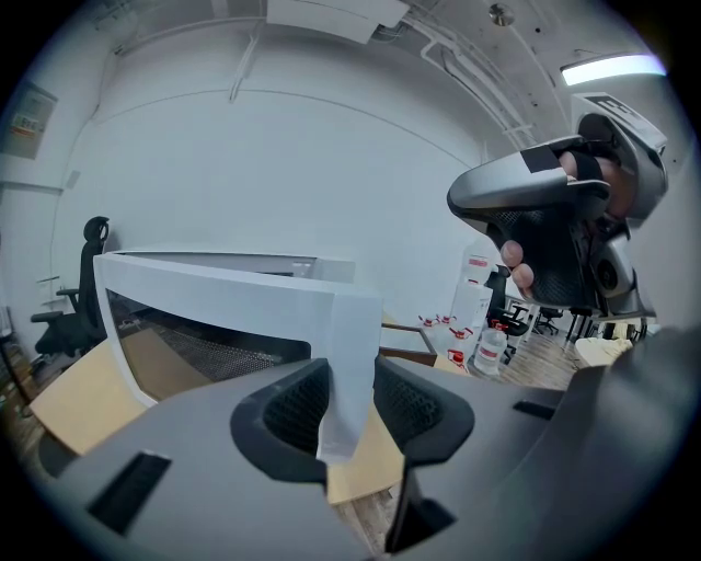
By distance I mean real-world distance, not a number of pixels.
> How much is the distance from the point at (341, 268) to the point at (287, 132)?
48.6 inches
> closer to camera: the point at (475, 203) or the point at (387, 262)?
the point at (475, 203)
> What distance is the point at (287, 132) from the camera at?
36.1 inches
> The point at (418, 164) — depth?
51.0 inches
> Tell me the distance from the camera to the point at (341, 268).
13.3 inches
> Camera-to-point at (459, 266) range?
66.1 inches
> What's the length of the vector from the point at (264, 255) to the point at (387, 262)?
46.5 inches
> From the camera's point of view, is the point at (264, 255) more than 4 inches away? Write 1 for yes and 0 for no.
1
